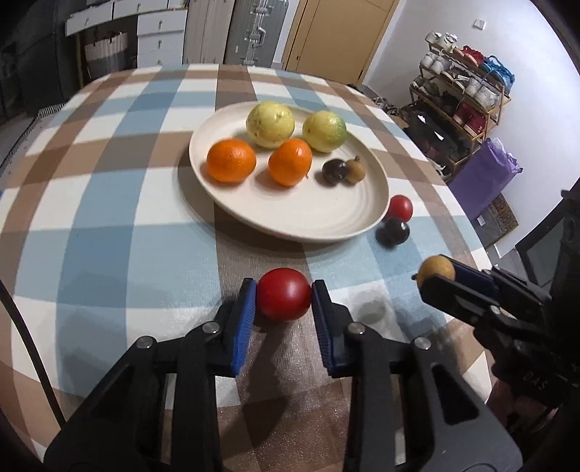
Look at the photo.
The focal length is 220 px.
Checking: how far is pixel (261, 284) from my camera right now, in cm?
About 12 centimeters.
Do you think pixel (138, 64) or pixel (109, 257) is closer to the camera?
Pixel (109, 257).
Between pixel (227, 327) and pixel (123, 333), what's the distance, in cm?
About 8 centimeters.
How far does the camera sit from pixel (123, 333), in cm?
About 10 centimeters.
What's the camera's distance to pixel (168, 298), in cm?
About 12 centimeters.
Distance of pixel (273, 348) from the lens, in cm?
About 12 centimeters.
